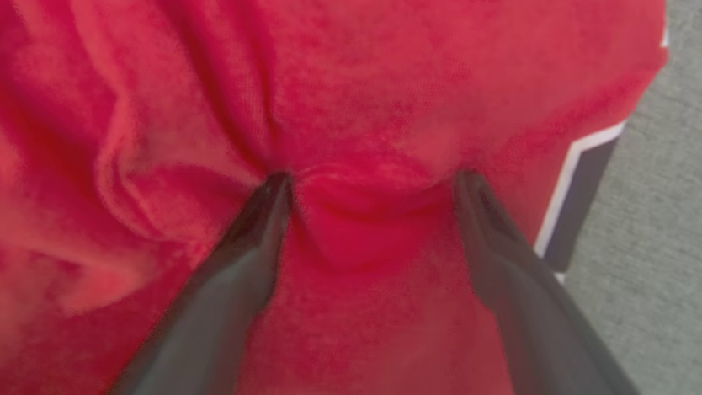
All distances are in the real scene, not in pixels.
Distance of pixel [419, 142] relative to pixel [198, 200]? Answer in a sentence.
I'd say 2.2in.
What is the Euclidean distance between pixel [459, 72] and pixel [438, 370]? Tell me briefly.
Straight line: 2.9in.
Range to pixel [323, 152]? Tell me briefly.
Looks like 4.0in.
